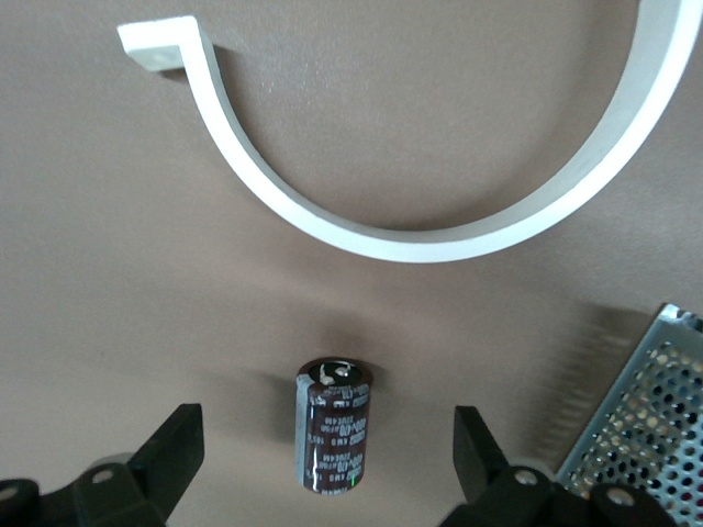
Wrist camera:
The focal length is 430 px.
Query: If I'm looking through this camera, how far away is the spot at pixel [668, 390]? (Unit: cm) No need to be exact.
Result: Its depth is about 16 centimetres.
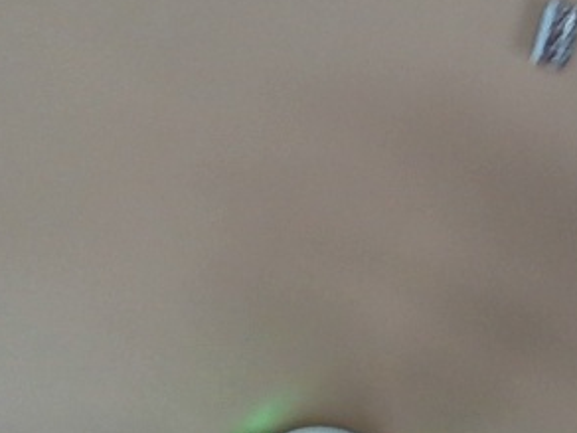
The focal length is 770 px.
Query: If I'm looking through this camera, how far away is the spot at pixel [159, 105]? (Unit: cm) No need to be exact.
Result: Its depth is about 68 centimetres.
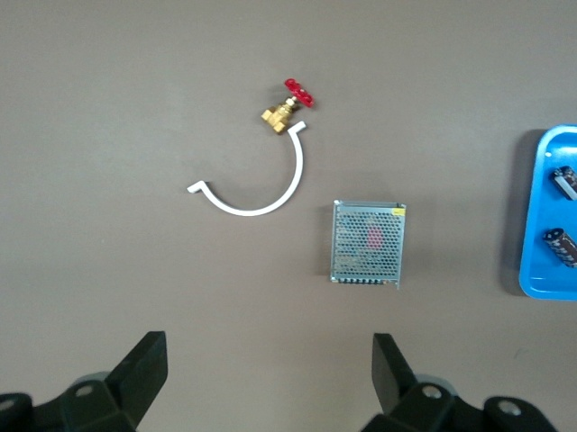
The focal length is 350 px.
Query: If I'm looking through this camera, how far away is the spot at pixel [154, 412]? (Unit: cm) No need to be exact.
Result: Its depth is about 60 centimetres.
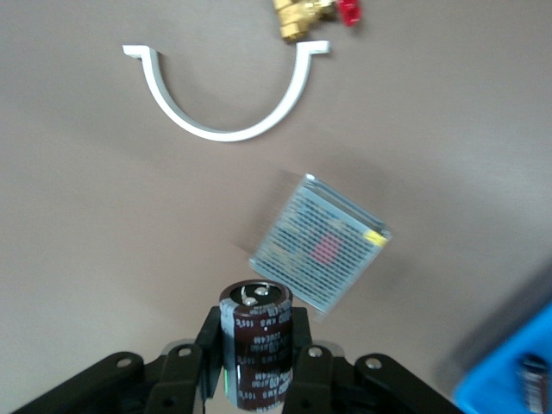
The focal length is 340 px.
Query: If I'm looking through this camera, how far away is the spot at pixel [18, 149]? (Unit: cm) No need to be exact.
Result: Its depth is about 40 centimetres.
